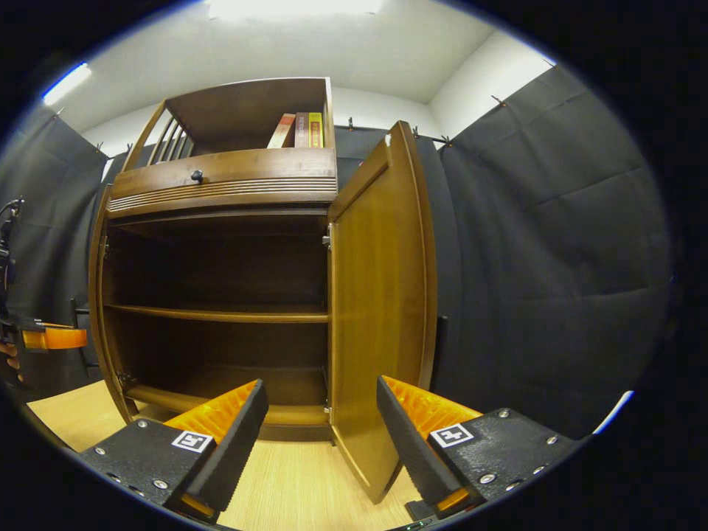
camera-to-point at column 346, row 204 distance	338 millimeters
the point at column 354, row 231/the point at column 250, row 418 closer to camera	the point at column 250, row 418
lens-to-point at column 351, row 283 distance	326 millimeters
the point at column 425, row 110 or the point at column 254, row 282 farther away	the point at column 425, row 110
